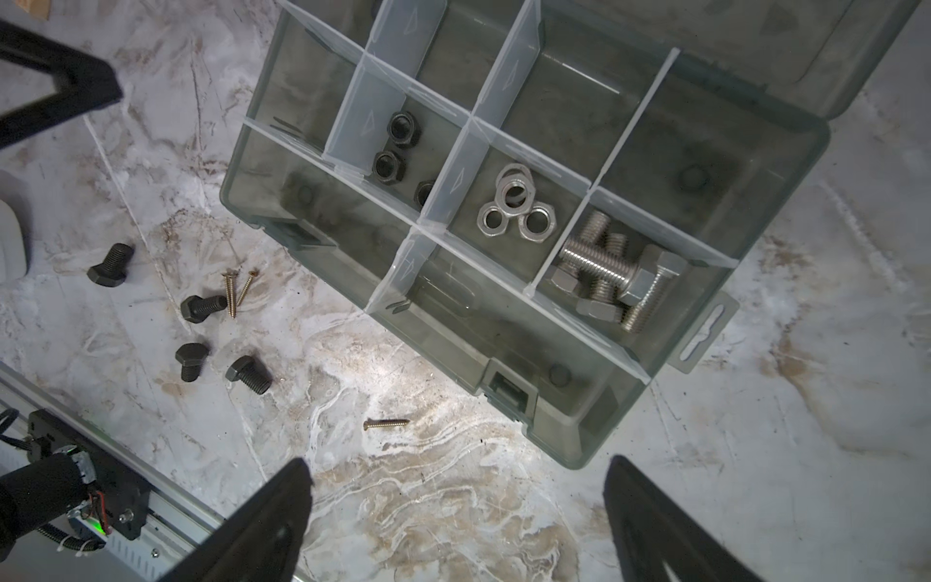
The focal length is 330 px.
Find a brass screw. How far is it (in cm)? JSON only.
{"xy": [370, 423], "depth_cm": 27.6}
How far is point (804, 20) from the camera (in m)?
0.18
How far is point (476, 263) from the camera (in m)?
0.18
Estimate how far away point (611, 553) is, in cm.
23.2
